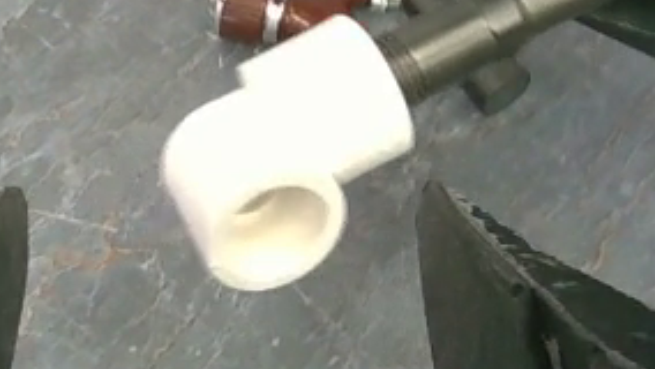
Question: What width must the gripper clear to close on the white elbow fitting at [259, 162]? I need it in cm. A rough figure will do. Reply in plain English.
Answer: The white elbow fitting at [259, 162] measures 4 centimeters across.

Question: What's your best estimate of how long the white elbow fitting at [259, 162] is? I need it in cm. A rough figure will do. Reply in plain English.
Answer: Based on the photo, the length of the white elbow fitting at [259, 162] is estimated at 6 centimeters.

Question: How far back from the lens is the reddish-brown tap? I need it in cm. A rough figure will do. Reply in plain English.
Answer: The camera's distance to the reddish-brown tap comes out to 44 centimeters.

